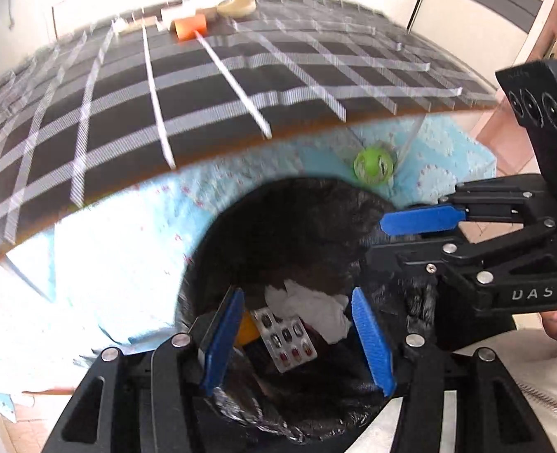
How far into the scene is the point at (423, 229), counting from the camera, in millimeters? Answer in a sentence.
The point at (423, 229) sits 150 millimeters from the camera.

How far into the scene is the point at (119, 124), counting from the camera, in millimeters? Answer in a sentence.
The point at (119, 124) sits 112 millimeters from the camera.

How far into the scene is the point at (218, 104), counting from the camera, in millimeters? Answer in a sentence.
The point at (218, 104) sits 125 millimeters from the camera.

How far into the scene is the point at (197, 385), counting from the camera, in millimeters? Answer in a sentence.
The point at (197, 385) sits 62 millimeters from the camera.

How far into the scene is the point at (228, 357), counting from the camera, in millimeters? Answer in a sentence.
The point at (228, 357) sits 86 millimeters from the camera.

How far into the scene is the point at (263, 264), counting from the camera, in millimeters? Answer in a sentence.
The point at (263, 264) sits 326 millimeters from the camera.

